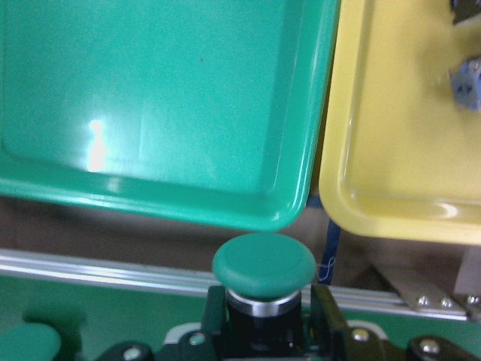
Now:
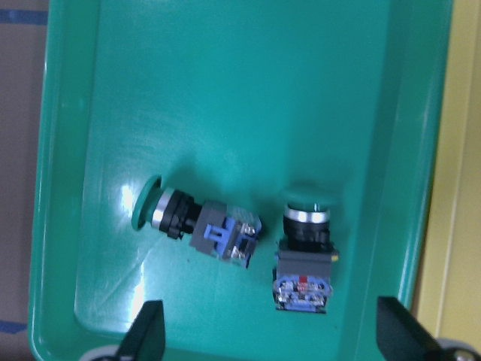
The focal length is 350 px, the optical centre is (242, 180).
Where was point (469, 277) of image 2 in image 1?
[379, 95]
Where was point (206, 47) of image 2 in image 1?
out of view
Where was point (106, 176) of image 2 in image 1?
out of view
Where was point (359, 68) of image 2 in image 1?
out of view
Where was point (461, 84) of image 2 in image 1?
out of view
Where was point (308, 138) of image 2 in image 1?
out of view
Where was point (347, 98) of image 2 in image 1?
out of view
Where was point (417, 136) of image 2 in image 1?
out of view
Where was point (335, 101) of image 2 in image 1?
out of view
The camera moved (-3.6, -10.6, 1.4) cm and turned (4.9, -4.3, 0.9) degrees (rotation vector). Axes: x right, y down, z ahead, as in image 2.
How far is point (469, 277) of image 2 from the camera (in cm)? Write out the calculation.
In image 1: (379, 95)
Lens distortion: small
Without the rotation = (379, 95) rotated by (-4.9, 4.3, -0.9) degrees = (406, 122)
Shift in y = 122 - 277 = -155 px
Pixels from centre = 122 - 180 = -58 px
Depth = (focal length * move down - pixels from centre * move ahead) / shift = (350 * (-10.6) - (-58) * 1.4) / (-155) = (-3710 - (-81.2)) / (-155) = -3628.8 / (-155) = 23.4 cm
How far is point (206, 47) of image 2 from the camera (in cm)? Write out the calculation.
In image 1: out of view, so can't triangulate
Depth by eye ~ 23.6 cm
